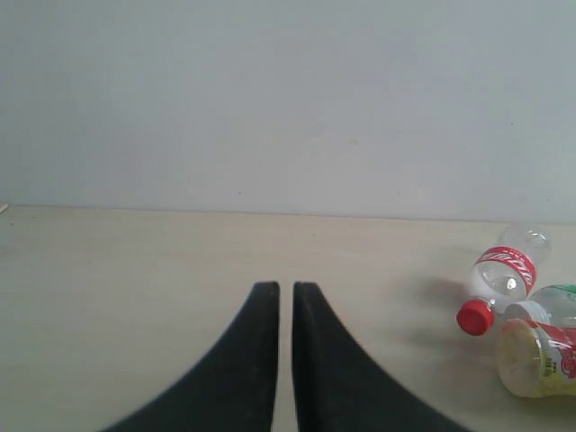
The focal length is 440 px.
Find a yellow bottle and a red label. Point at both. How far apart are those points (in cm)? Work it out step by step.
Yellow bottle: at (535, 351), depth ≈ 34.8 cm
Red label: at (507, 256), depth ≈ 48.7 cm
Offset in the image plane ≈ 7.3 cm
Depth offset = 48.7 - 34.8 = 13.9 cm
Total distance = √(offset in the image plane² + depth offset²) = √(7.3² + 13.9²) = 15.7 cm
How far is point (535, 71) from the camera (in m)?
0.60
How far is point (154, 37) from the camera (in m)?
0.57
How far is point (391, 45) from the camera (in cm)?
58.1
